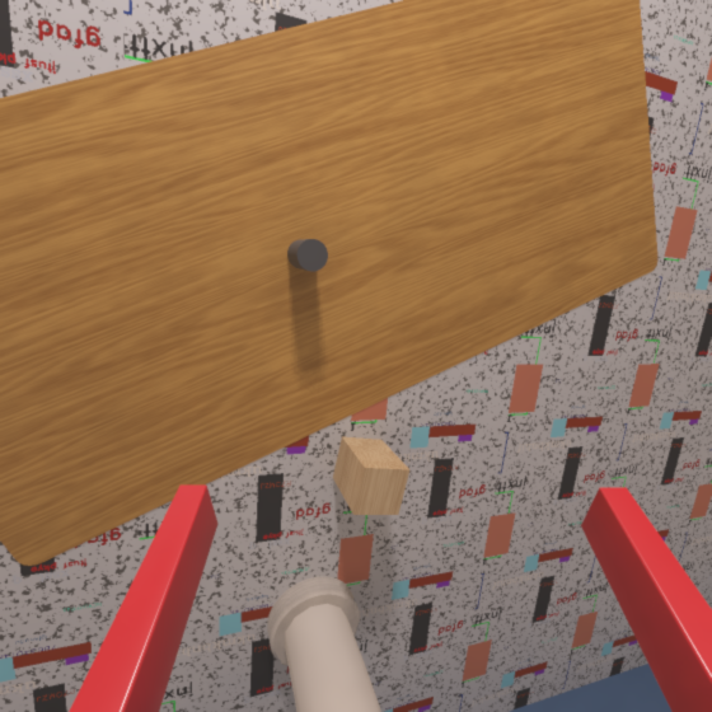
<question>In this picture, the cylinder at (308, 254) is left of the gripper or right?</question>
<answer>Left.</answer>
<question>In this picture, pixel (548, 226) is left of the gripper or right?</question>
<answer>Right.</answer>
<question>In this picture, pixel (134, 65) is left of the gripper or right?</question>
<answer>Left.</answer>
<question>In this picture, pixel (27, 36) is left of the gripper or right?</question>
<answer>Left.</answer>
<question>Distance, please: fingertips to the block at (370, 477).</question>
<answer>About 25.4cm.</answer>
<question>Work out how far the cylinder at (308, 254) is from the camera's viewpoint.</question>
<answer>About 30.5cm.</answer>
<question>Given the gripper's current pointing direction, how far ahead of the fingertips is pixel (27, 36)?</question>
<answer>About 26.0cm.</answer>
